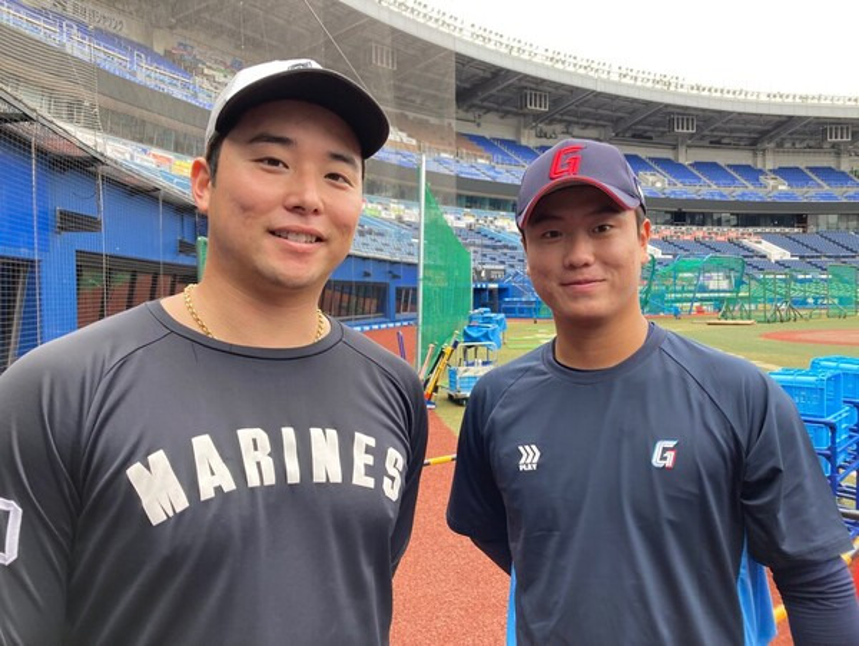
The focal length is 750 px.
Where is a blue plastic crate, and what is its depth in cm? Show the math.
Location: (812, 390)
Opposite edges: (770, 373), (843, 403)
Size in pixels = √((843 - 770)² + (403 - 373)²) = 79 px
Physical size ≈ 25.8 cm
Distance = focal length · physical size / size in pixels = 750 · 25.8 / 79 = 244.9 cm
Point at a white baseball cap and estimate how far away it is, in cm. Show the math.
Location: (301, 89)
Opposite edges: (224, 89), (384, 113)
Size in pixels = √((384 - 224)² + (113 - 89)²) = 162 px
Physical size ≈ 19.4 cm
Distance = focal length · physical size / size in pixels = 750 · 19.4 / 162 = 89.8 cm
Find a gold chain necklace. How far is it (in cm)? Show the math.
Location: (209, 333)
Opposite edges: (185, 307), (324, 328)
Size in pixels = √((324 - 185)² + (328 - 307)²) = 141 px
Physical size ≈ 18.6 cm
Distance = focal length · physical size / size in pixels = 750 · 18.6 / 141 = 98.9 cm
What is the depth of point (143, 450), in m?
0.81
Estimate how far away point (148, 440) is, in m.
0.82
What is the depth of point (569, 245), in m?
1.06
